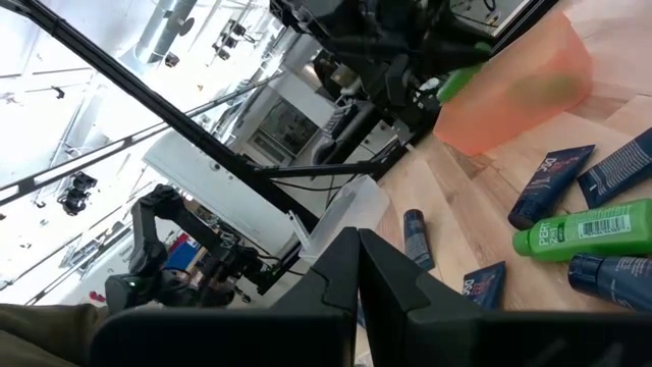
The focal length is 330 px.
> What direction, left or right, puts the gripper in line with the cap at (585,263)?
right
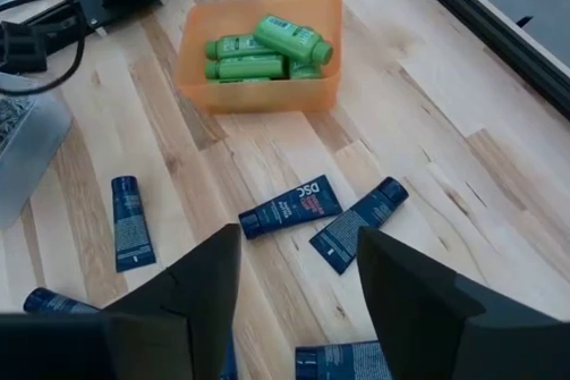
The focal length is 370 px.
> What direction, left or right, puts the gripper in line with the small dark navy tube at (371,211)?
right
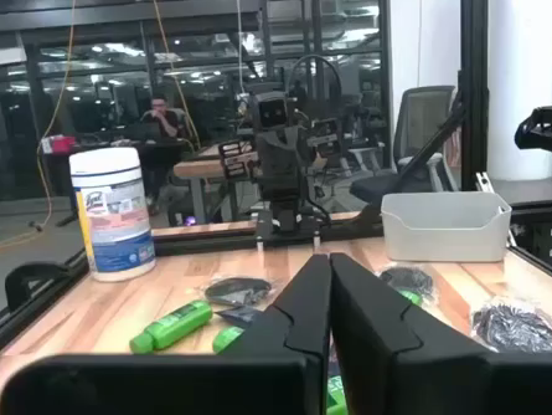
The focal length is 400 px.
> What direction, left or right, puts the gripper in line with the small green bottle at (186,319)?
left
